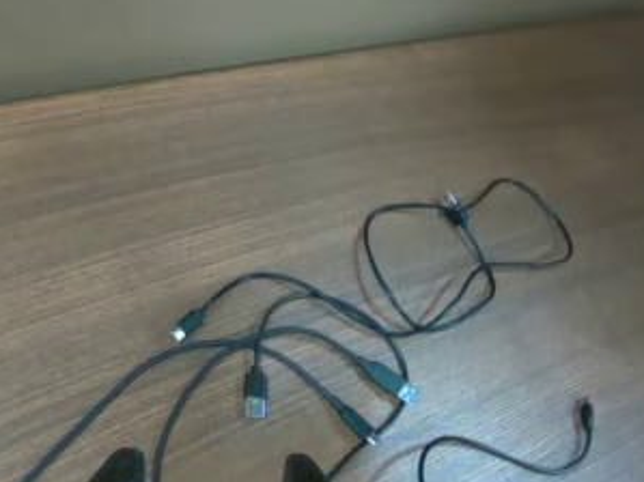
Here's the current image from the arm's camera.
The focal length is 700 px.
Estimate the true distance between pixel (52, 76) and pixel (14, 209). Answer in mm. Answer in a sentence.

The estimated distance from pixel (14, 209) to pixel (52, 76) is 116 mm.

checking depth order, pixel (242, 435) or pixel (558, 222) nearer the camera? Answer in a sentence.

When pixel (242, 435) and pixel (558, 222) are compared by distance to the camera, the closer is pixel (242, 435).

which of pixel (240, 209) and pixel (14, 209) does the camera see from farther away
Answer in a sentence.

Given pixel (240, 209) and pixel (14, 209), the farther one from the lens is pixel (240, 209).

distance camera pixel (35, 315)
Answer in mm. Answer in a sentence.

From the viewpoint of this photo, pixel (35, 315) is 418 mm away.

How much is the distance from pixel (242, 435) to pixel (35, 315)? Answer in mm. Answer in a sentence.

distance from pixel (242, 435) to pixel (35, 315) is roughly 151 mm

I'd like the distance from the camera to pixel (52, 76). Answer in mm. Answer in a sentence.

From the viewpoint of this photo, pixel (52, 76) is 499 mm away.

